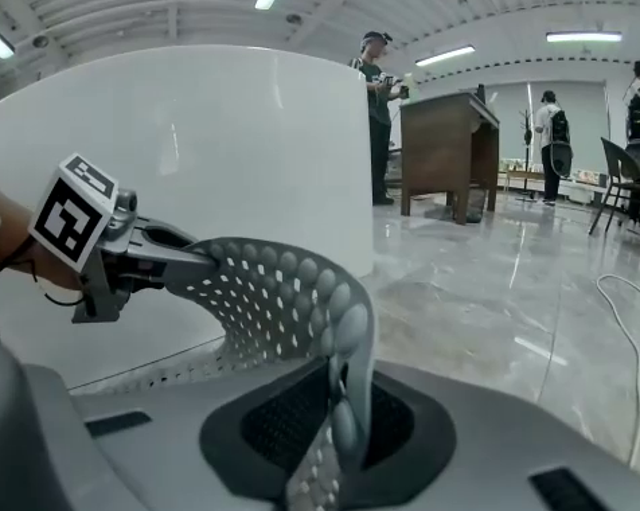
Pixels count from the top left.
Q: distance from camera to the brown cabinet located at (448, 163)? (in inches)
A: about 38.4 in
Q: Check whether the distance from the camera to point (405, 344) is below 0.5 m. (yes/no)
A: yes
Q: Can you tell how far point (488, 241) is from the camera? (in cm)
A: about 74.6 cm
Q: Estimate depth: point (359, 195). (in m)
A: about 0.513 m
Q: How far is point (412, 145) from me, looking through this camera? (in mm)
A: about 1115 mm
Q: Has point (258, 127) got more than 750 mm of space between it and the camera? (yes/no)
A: no
